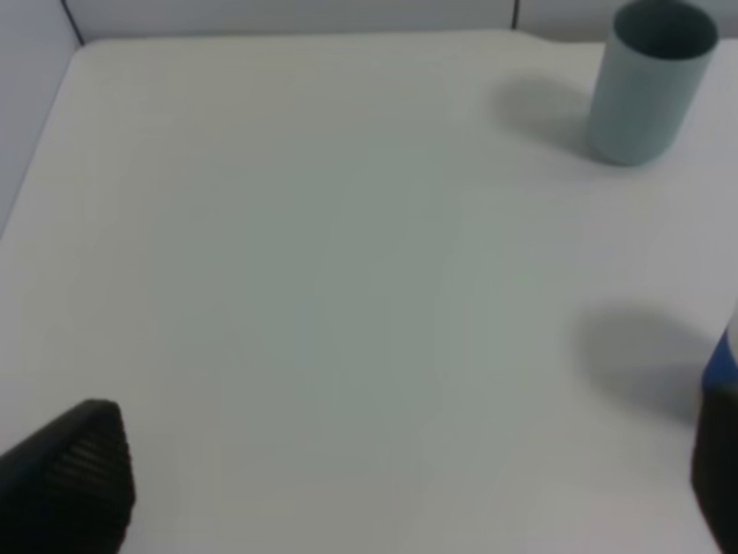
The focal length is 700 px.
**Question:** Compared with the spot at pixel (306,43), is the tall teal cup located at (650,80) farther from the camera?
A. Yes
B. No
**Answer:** B. No

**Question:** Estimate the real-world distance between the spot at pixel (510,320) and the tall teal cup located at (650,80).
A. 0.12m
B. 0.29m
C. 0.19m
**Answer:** C. 0.19m

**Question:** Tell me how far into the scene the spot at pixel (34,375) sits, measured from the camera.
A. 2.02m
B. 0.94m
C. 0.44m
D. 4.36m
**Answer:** C. 0.44m

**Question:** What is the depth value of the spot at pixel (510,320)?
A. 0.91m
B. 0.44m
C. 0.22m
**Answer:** B. 0.44m

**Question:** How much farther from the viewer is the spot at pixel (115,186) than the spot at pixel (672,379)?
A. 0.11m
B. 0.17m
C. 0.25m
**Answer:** A. 0.11m

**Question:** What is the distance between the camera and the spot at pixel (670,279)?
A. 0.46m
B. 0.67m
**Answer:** A. 0.46m

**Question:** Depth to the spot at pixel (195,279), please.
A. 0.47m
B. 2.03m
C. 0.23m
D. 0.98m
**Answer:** A. 0.47m

